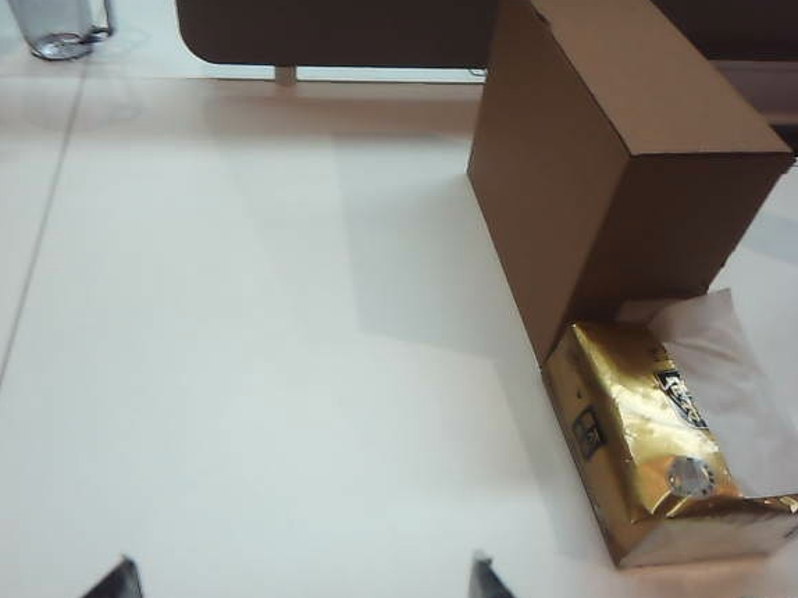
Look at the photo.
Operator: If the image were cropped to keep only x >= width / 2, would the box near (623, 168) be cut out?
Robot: no
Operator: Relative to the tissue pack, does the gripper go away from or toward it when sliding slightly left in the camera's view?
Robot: away from
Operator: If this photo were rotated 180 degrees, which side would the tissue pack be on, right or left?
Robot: left
